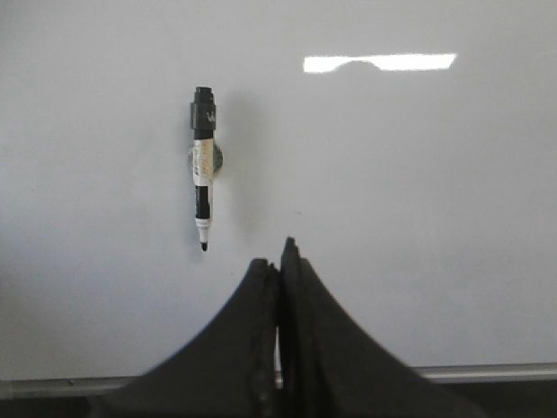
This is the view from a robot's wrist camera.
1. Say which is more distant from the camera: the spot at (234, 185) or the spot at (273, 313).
The spot at (234, 185)
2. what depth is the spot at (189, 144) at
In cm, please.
38.9 centimetres
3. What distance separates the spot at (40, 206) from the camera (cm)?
40.3 centimetres
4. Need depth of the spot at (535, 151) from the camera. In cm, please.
38.8 centimetres
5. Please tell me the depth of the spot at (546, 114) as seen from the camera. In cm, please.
38.1 centimetres
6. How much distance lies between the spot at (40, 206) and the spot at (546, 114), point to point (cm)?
45.5 centimetres
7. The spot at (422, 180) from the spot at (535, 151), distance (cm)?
10.1 centimetres
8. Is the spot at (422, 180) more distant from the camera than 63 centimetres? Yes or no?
No
